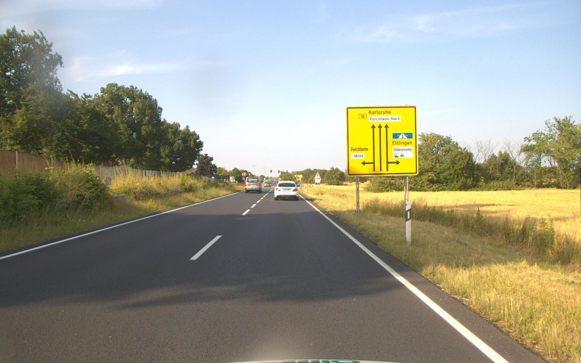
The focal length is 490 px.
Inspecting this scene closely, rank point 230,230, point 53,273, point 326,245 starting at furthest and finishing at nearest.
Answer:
point 230,230 > point 326,245 > point 53,273

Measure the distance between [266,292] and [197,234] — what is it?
723 cm

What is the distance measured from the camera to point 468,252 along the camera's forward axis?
10576 millimetres

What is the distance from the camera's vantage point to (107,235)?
13188 mm

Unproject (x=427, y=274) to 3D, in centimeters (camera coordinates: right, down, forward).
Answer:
(221, 152, 816)

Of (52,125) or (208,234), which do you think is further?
(52,125)

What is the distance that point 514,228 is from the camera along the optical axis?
15197mm

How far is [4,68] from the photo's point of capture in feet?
153

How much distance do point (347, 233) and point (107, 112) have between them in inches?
2932

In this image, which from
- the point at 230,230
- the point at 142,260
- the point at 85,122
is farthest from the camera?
the point at 85,122

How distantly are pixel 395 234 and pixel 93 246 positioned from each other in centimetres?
776

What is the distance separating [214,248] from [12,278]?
4.18 m

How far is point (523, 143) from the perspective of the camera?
72423 millimetres

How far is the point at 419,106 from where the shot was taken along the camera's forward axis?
78.1ft

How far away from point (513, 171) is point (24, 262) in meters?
69.2

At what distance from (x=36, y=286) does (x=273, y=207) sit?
20577 mm

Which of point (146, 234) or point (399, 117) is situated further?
point (399, 117)

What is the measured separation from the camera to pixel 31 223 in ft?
42.6

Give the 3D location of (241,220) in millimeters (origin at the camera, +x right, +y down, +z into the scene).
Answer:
(-2037, 1496, 18338)

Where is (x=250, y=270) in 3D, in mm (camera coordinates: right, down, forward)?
(-764, 1482, 8249)

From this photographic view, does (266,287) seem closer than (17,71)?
Yes

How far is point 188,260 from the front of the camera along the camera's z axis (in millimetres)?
9102

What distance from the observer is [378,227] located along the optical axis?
15.8 m
